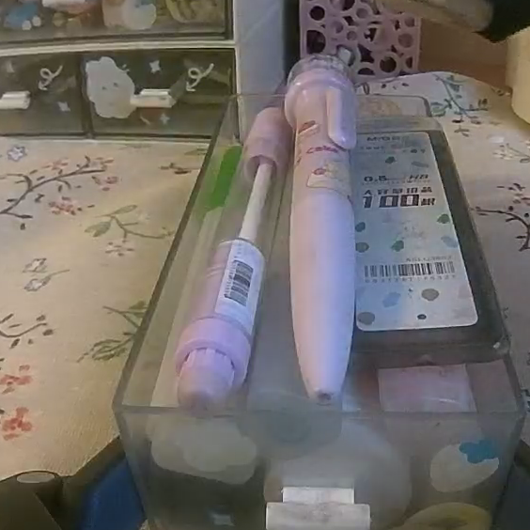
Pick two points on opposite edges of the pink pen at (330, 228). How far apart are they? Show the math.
Physical size ≈ 1.2 cm
Edges: (289, 230), (353, 227)
Apparent size = √((353 − 289)² + (230 − 227)²) = 64 px
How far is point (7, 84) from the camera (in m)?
0.304
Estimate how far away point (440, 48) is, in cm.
39.6
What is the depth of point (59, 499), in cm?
9.7
